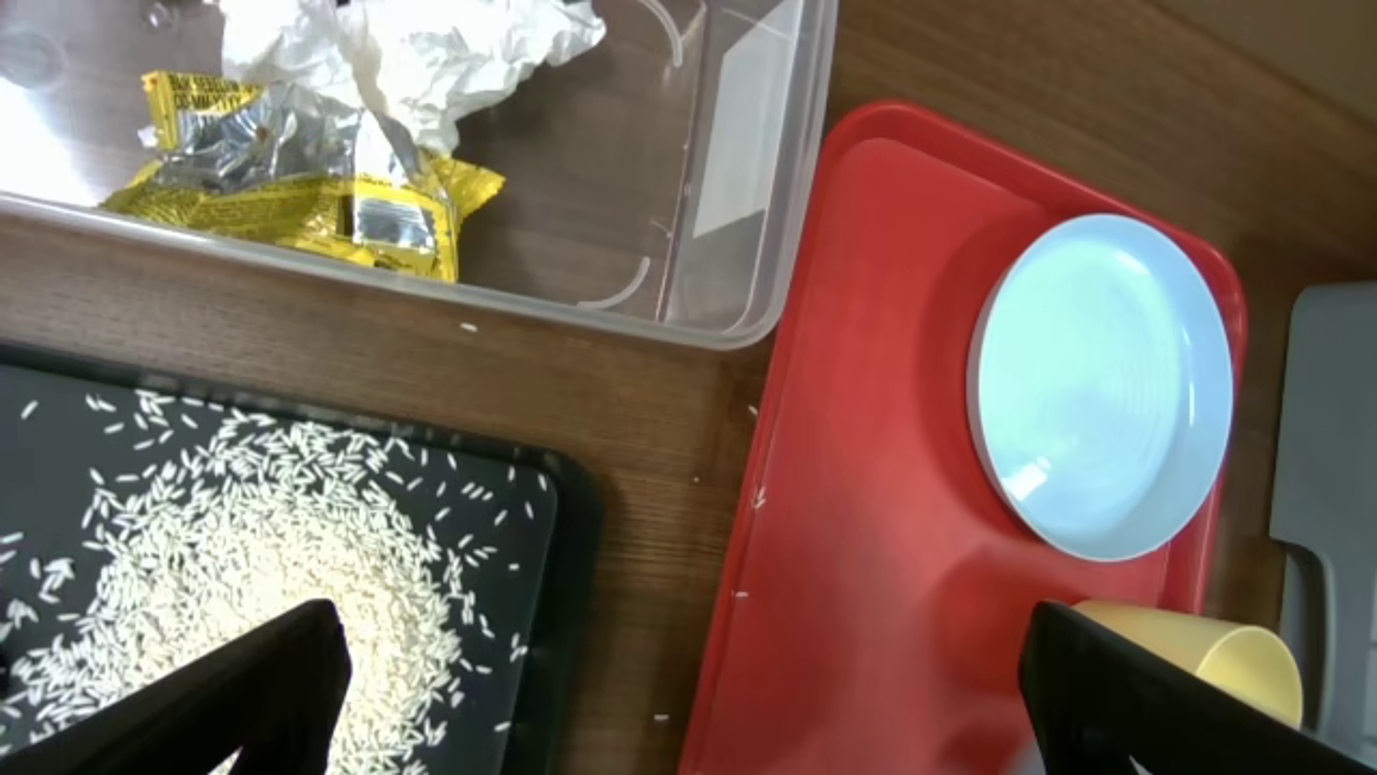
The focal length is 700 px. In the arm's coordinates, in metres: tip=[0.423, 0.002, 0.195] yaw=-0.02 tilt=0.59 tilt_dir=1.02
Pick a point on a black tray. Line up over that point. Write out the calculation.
Black tray: pixel (54, 444)
Spot straight below the gripper: (528, 490)
Offset right in the image ≈ -0.159 m
Offset up in the image ≈ 0.019 m
Image right, in the arm's axes = (cos(yaw), sin(yaw)) = (cos(-0.02), sin(-0.02)) = (1.000, -0.020)
Image up, in the arm's axes = (-sin(yaw), cos(yaw)) = (0.020, 1.000)
Move = offset right * image right + offset up * image up = -0.159 * (1.000, -0.020) + 0.019 * (0.020, 1.000) = (-0.159, 0.022) m
New position = tip + move = (0.423, 0.002) + (-0.159, 0.022) = (0.264, 0.024) m
Length of the move = sqrt((-0.159)^2 + 0.022^2) = 0.161 m
Lined up to begin with (within 0.02 m)? 0.161 >= 0.02, so no
